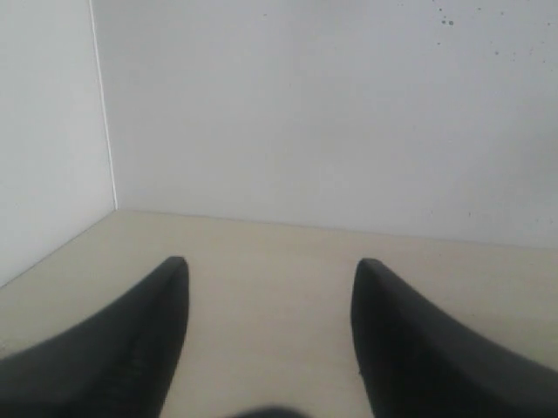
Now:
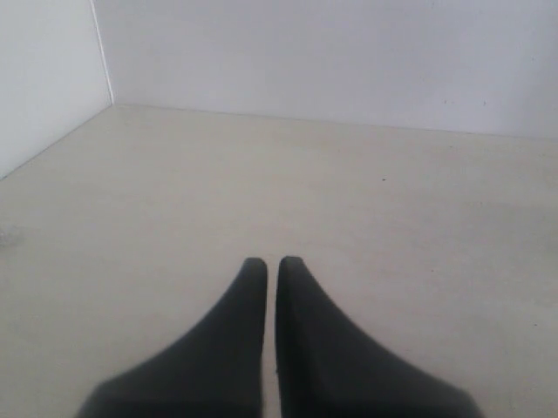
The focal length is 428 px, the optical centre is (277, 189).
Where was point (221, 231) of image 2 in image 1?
[221, 346]
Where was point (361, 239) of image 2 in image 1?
hidden
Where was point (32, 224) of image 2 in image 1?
[34, 337]
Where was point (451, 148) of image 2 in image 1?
[446, 258]
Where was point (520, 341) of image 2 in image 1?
out of view
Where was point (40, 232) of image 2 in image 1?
hidden
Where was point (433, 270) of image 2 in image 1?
hidden
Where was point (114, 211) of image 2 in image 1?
hidden
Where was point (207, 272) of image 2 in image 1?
[206, 392]
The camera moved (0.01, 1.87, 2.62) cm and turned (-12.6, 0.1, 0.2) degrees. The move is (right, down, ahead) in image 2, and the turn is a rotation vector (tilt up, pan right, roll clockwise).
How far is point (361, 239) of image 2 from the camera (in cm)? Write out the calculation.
Match in image 1: hidden, so can't triangulate
Estimated depth ~ 43.9 cm
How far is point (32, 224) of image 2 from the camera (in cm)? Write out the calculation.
Match in image 1: (34, 337)
Lens distortion: small
Corrected for the turn = (34, 337) rotated by (12.6, -0.1, -0.2) degrees = (45, 238)
Shift in y = 238 - 224 = 14 px
Pixels from centre = 238 - 189 = 49 px
Depth = (focal length * move down - pixels from centre * move ahead) / shift = (428 * 1.87 - 49 * 2.62) / 14 = (800.36 - 128.38) / 14 = 671.98 / 14 = 48.0 cm
